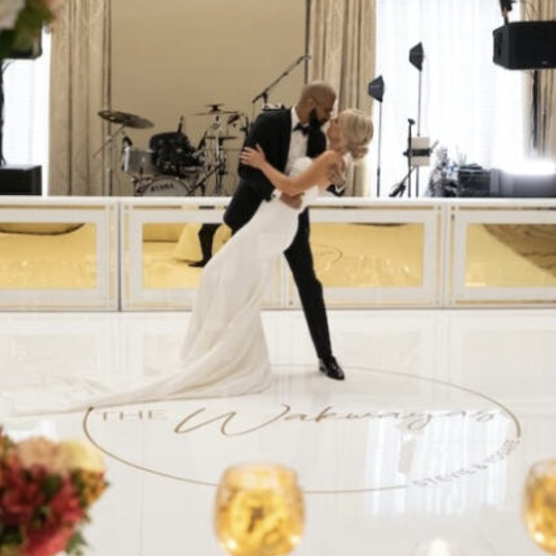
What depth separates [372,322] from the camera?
7360 millimetres

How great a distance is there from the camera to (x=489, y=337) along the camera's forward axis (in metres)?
6.95

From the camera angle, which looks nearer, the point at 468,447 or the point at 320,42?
the point at 468,447

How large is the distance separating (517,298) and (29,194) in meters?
3.65

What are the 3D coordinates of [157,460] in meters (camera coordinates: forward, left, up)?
(4.31, 0.48, -0.72)

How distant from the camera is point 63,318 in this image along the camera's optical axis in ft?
23.9

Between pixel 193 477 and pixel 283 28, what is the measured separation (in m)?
7.44

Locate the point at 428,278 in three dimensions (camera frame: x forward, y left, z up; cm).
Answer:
(789, -108, 0)

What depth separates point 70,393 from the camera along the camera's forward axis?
17.5 ft

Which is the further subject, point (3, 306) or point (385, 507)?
point (3, 306)

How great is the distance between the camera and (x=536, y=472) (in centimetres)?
137

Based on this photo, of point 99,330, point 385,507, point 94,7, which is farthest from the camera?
point 94,7

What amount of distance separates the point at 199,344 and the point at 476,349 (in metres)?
1.99

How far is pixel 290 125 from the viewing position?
209 inches

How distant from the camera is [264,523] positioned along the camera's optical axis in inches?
49.9

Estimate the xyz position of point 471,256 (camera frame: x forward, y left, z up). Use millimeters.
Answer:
(7965, -1400, 160)

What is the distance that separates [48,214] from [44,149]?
3615 millimetres

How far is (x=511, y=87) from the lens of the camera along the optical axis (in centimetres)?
1126

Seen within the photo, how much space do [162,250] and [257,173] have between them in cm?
240

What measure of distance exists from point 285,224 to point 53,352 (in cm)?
179

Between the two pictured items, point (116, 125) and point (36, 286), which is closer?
point (36, 286)

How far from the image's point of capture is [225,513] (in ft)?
4.21

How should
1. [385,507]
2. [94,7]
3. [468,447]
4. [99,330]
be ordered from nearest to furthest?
[385,507], [468,447], [99,330], [94,7]
